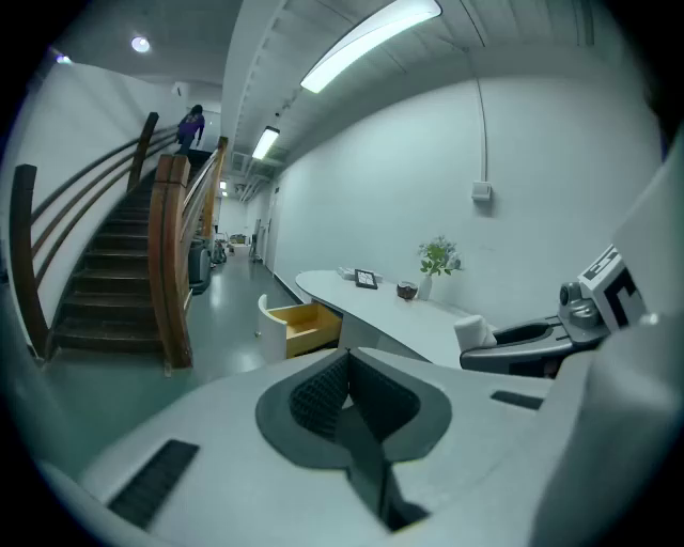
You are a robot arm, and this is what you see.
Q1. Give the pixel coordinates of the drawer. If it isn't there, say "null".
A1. <299, 325>

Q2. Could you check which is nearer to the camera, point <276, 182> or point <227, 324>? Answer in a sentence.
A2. Pretty sure it's point <227, 324>.

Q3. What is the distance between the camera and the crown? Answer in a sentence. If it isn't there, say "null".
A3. null

